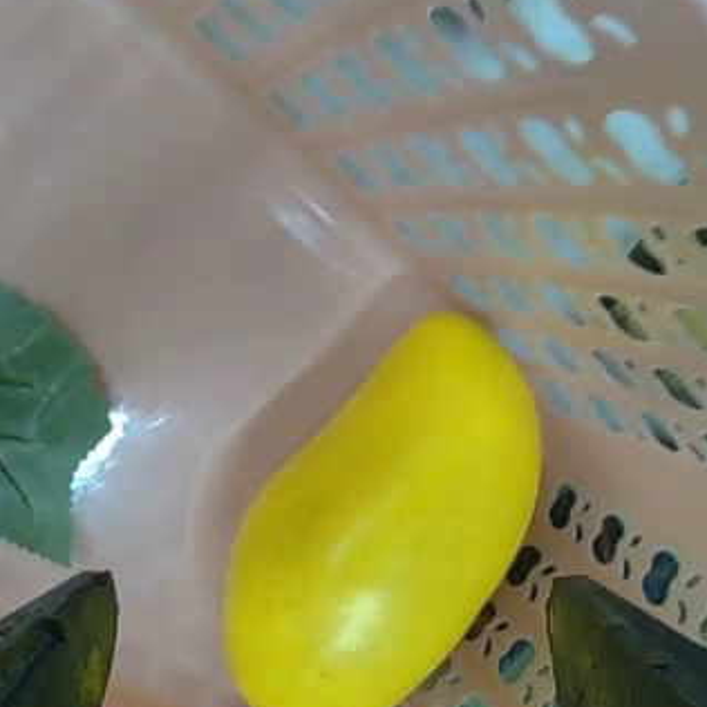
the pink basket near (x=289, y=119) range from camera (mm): 220
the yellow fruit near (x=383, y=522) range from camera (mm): 221
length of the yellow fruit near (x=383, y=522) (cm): 11.4
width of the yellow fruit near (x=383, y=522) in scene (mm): 66
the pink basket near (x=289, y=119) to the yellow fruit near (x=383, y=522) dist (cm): 10.4
